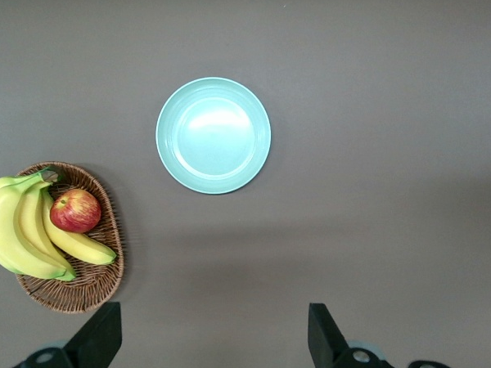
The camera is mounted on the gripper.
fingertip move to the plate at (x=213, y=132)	29 mm left, 128 mm up, 411 mm forward
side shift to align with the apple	250 mm left
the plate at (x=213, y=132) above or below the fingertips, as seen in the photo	above
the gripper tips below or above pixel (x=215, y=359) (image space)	above
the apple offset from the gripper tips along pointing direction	348 mm
